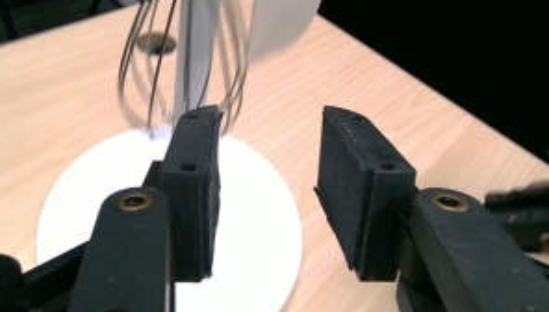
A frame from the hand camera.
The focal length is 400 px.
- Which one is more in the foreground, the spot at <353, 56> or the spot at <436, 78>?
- the spot at <353, 56>
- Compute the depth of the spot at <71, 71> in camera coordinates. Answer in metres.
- 0.420 m
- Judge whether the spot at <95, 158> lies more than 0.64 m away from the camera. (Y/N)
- N
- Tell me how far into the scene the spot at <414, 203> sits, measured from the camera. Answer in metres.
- 0.079 m
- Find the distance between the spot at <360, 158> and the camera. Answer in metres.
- 0.086 m
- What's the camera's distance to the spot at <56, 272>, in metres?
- 0.067 m
